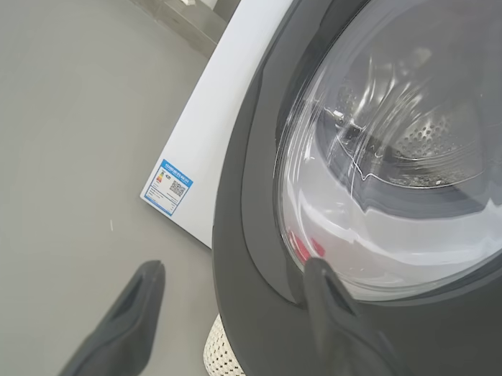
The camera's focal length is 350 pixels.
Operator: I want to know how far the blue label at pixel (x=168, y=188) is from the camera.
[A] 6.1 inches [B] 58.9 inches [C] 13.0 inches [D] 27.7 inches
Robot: D
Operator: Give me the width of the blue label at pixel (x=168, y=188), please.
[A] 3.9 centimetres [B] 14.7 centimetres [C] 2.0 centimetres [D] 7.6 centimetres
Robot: D
